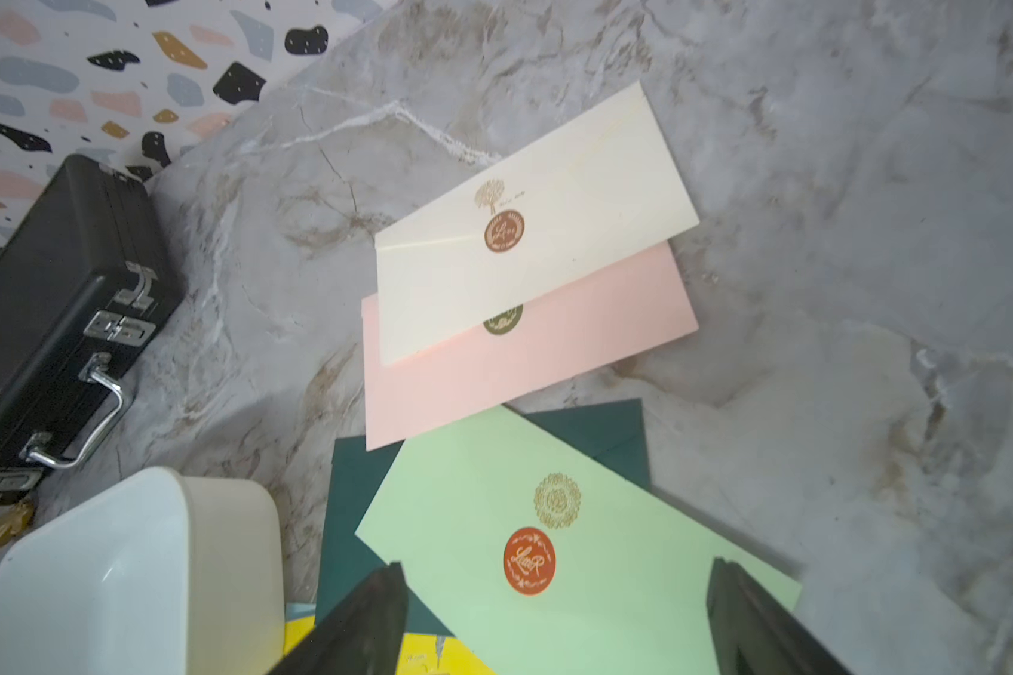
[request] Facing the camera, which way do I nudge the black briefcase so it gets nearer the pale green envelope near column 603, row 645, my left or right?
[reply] Left.
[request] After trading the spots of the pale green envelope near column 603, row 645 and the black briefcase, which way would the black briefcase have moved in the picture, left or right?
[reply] Right.
